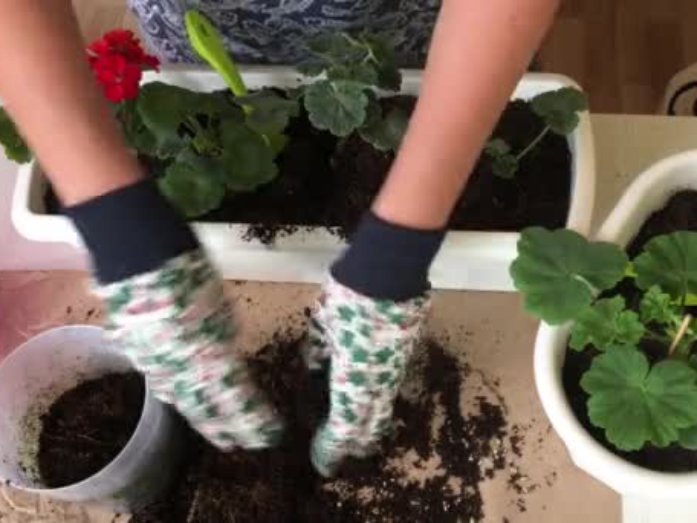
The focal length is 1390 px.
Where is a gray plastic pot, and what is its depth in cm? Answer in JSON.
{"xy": [37, 395], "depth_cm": 115.0}
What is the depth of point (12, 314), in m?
1.254
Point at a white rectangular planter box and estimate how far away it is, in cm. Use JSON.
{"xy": [324, 246], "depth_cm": 120.0}
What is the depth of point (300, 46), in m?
1.292
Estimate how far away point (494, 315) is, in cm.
123.9
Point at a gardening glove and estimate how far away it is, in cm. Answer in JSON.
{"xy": [171, 315], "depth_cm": 101.7}
